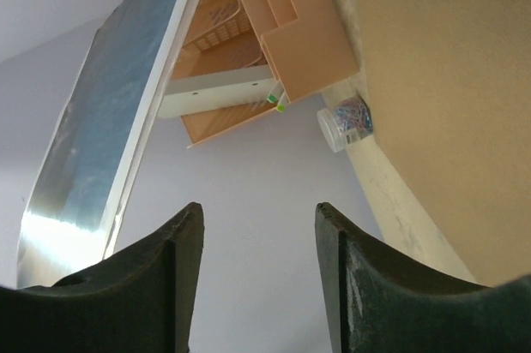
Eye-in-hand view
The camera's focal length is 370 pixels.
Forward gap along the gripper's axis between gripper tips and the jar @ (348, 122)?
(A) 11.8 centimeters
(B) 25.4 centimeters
(B)

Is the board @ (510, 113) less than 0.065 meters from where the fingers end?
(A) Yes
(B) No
(B)

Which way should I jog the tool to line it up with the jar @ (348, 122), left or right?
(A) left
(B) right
(B)

